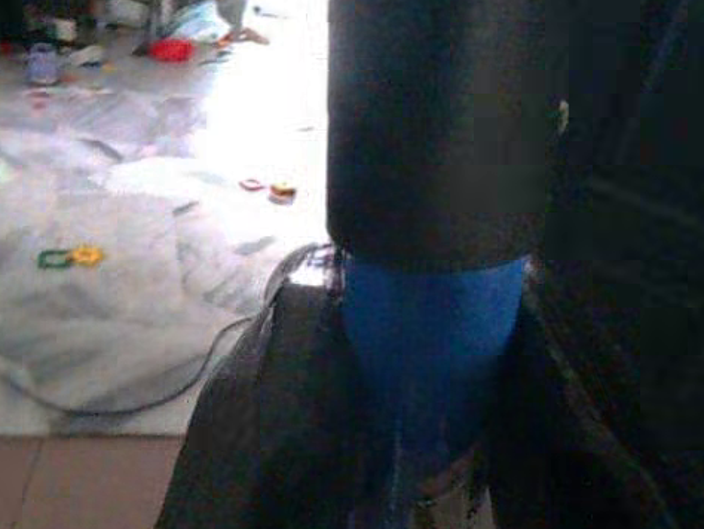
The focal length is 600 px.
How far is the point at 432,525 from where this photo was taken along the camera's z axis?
0.084 metres

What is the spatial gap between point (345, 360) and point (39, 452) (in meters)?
1.053

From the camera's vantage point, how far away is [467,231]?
0.196 feet

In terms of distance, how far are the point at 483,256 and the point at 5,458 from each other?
107.5 centimetres

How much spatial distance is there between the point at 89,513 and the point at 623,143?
90.0 cm

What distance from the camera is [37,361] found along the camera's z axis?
43.76 inches

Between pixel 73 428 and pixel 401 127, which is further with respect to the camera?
pixel 73 428

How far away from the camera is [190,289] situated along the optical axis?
1.374 metres

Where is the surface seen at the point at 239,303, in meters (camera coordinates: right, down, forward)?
(-0.250, 0.086, 1.357)

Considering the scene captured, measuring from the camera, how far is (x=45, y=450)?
0.962m

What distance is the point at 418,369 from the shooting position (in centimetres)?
6.9

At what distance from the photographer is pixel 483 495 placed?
3.29 inches

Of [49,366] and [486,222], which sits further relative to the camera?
[49,366]

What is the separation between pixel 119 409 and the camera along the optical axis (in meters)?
1.054

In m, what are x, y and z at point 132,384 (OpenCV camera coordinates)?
(-0.396, 0.215, 1.107)

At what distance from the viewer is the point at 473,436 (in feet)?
0.250

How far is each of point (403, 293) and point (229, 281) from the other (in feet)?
4.557

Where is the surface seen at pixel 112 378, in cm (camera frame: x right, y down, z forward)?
(-43.5, 20.5, 110.9)

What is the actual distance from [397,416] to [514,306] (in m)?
0.019

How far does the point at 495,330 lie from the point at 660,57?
0.764 m

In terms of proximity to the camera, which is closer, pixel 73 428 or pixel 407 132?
pixel 407 132
